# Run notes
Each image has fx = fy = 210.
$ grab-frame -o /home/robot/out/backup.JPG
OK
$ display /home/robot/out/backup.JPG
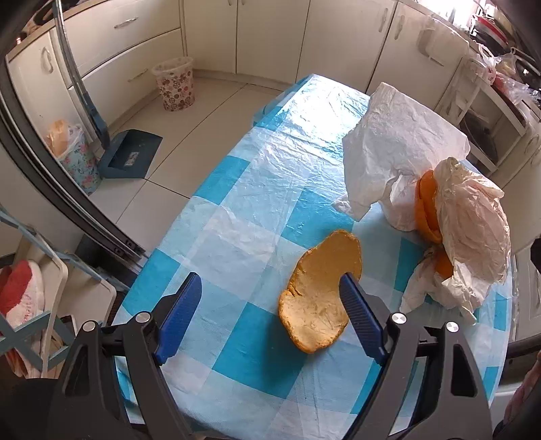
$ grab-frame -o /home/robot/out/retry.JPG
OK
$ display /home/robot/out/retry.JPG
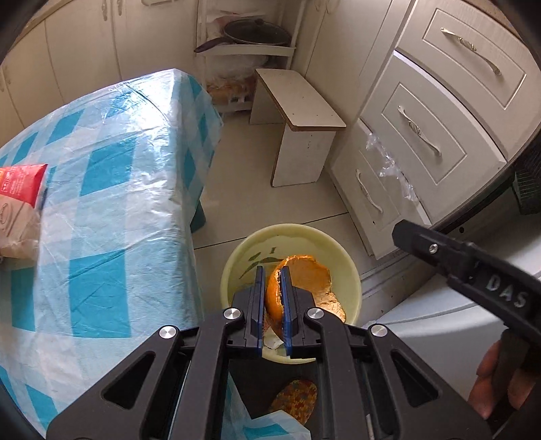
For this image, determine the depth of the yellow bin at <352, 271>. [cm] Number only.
31.0
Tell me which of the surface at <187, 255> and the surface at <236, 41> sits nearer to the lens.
surface at <187, 255>
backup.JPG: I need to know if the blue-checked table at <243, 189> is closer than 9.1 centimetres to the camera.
no
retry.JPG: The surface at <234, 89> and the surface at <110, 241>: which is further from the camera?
surface at <234, 89>
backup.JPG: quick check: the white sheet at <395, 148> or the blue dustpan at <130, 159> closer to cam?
white sheet
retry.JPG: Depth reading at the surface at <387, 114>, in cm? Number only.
37.4
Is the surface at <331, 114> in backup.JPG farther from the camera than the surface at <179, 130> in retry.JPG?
yes
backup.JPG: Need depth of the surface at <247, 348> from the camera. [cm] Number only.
12.0
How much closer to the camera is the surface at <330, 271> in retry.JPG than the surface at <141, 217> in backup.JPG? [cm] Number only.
25.8
